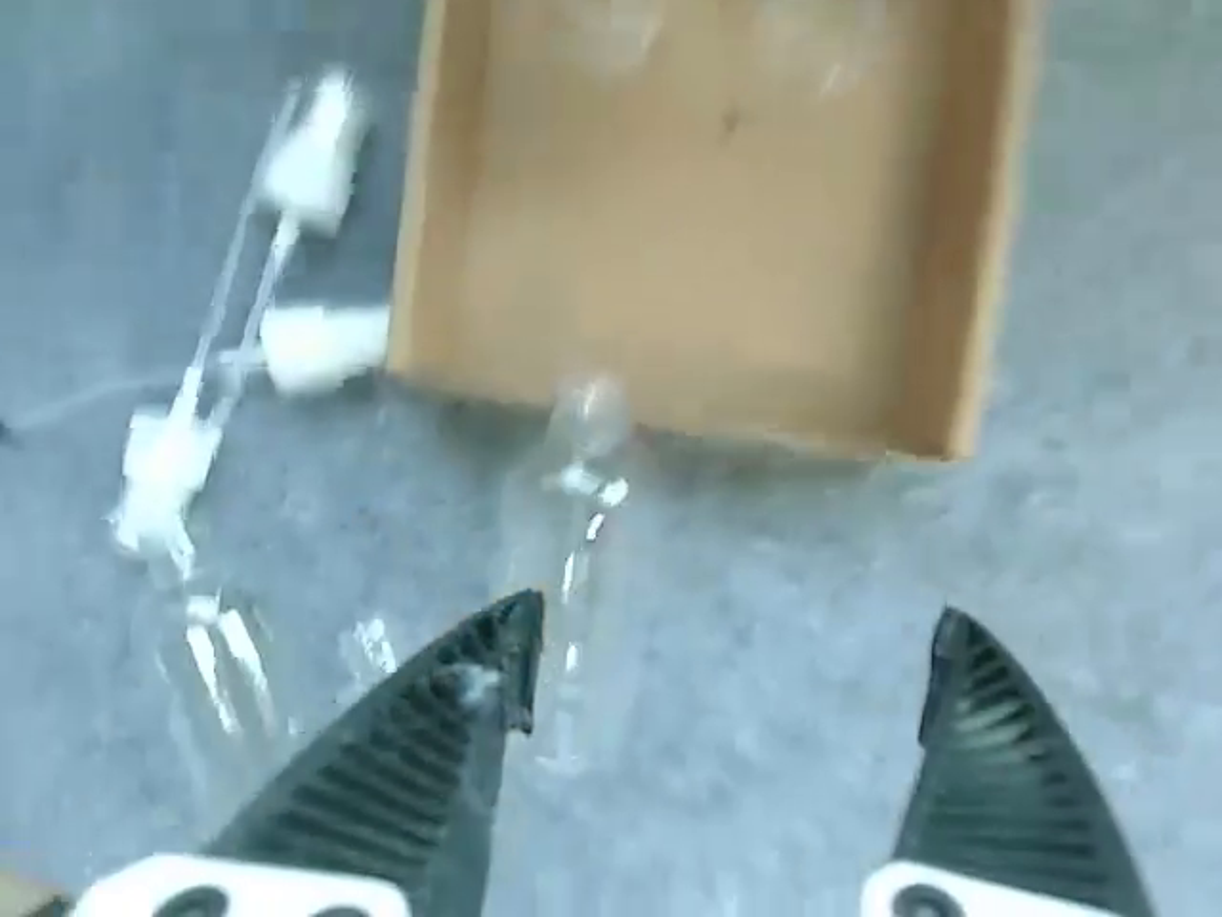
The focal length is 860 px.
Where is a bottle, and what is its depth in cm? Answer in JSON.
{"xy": [566, 501], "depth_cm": 26.2}
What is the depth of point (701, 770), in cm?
26.5
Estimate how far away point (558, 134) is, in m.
0.258
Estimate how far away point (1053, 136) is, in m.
0.256
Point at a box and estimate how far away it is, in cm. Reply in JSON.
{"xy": [778, 258], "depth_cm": 25.8}
